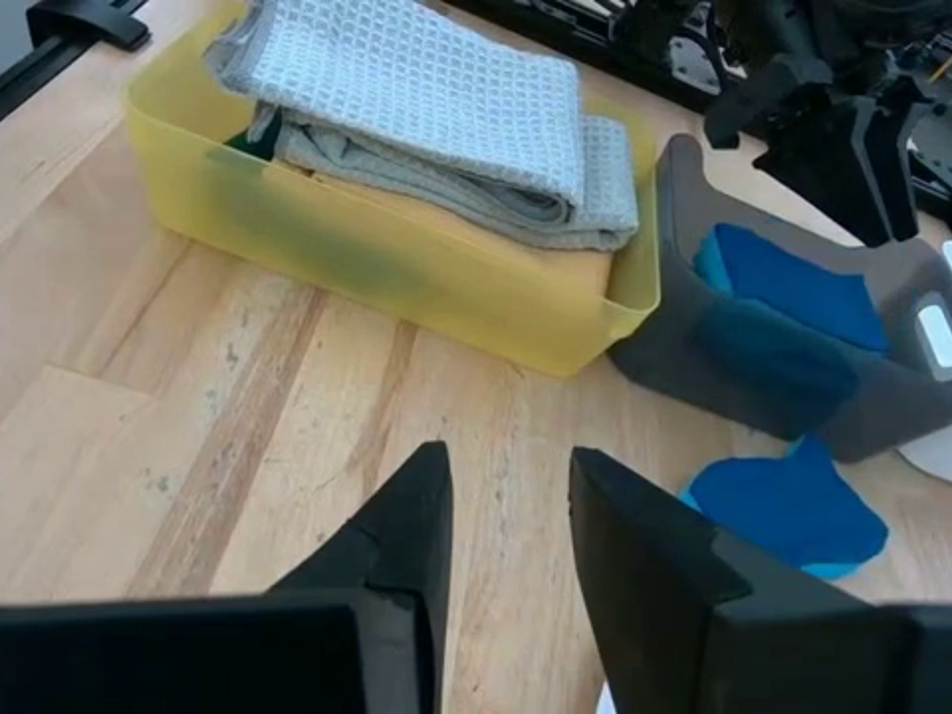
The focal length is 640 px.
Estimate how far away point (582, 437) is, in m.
0.322
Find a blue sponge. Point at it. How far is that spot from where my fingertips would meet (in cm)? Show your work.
Where the fingertips would meet: pixel (518, 470), depth ≈ 10.9 cm
Blue sponge: pixel (780, 502), depth ≈ 32.1 cm
Forward = object depth - fingertip depth = 32.1 - 10.9 = 21.2 cm
Right of the fingertips ≈ 15.3 cm
Down from the fingertips ≈ 5.3 cm
Distance = √(forward² + right² + down²) = √(21.2² + 15.3² + 5.3²) = 26.7 cm
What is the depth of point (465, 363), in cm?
32.6
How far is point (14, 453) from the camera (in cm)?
23.2
